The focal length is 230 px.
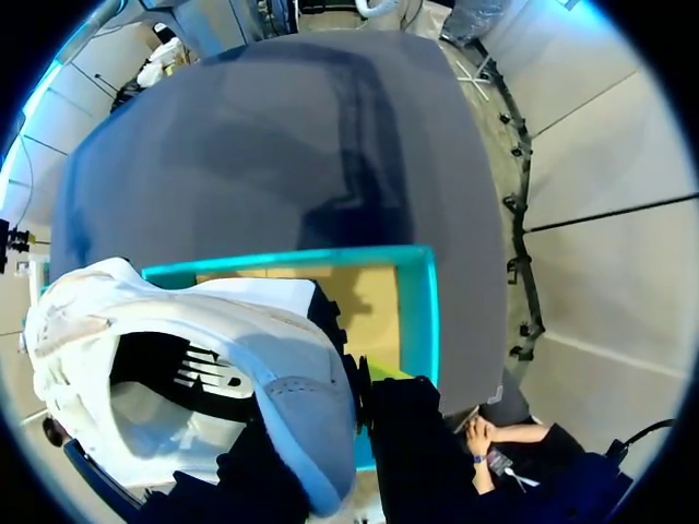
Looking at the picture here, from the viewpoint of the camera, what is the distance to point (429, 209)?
14.96 inches

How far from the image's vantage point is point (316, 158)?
0.373 meters

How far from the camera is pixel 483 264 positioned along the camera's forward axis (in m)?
0.383

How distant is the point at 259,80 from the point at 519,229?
5.218 feet

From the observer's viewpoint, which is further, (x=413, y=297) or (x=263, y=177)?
(x=263, y=177)

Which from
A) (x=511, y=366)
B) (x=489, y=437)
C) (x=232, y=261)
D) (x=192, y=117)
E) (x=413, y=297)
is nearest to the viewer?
(x=232, y=261)

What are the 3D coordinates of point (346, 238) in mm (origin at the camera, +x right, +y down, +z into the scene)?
(-1, -47, 373)

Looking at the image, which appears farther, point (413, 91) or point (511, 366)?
point (511, 366)

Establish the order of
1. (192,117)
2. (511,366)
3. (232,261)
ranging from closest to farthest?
1. (232,261)
2. (192,117)
3. (511,366)

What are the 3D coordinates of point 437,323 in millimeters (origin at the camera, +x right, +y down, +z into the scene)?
(99, 62, 235)

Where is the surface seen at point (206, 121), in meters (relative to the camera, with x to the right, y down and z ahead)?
(-0.311, -0.323, 0.365)

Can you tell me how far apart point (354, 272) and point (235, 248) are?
0.684 ft

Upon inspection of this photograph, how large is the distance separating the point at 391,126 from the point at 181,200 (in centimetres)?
43.9

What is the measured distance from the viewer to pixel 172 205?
1.183ft

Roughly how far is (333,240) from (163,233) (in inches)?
14.02

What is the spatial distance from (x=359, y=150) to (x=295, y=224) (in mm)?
177

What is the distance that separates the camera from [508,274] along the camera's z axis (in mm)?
1204

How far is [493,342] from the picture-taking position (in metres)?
0.384

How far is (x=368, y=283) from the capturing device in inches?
14.55

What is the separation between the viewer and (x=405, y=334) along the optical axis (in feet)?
1.111

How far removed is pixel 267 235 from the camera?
368 mm

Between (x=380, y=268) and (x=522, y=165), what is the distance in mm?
1676

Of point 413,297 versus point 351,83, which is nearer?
point 413,297
